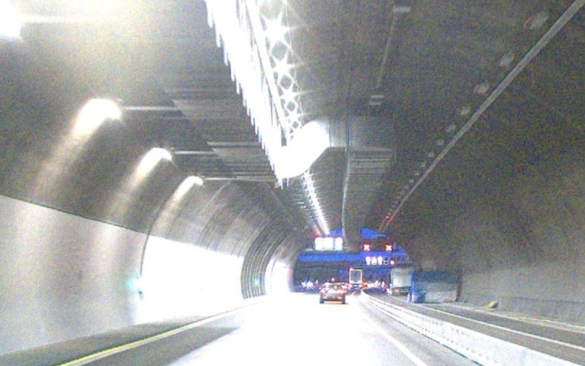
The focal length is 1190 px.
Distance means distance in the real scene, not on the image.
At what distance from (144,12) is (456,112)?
2827 cm

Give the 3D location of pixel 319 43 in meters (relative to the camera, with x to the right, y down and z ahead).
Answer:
(0.78, -3.65, 33.37)

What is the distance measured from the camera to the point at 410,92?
1696 inches

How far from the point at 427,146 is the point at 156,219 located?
1831 centimetres

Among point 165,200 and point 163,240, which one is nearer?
point 165,200

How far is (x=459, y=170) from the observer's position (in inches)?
2346

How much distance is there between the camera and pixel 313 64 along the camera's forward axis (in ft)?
120

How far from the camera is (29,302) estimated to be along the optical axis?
26.3 metres

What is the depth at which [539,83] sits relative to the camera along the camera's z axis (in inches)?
1380

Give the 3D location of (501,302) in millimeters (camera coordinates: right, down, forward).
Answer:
(12271, 6659, 69306)

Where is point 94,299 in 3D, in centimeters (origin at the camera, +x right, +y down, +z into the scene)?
(-552, 312, 3343)

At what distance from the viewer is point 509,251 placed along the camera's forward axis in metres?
66.0

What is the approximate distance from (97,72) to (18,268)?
4543 millimetres

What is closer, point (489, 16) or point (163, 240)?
point (489, 16)

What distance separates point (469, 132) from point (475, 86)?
29.2 ft

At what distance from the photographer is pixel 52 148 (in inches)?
981

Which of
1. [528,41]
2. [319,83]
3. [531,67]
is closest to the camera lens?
[528,41]

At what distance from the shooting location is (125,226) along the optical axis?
37.1 m

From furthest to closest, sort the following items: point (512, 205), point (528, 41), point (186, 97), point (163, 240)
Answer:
point (512, 205), point (163, 240), point (528, 41), point (186, 97)

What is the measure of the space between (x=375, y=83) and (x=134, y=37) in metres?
23.1

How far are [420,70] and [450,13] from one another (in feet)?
27.0

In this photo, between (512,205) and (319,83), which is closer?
(319,83)

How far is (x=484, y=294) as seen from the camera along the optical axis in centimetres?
7788
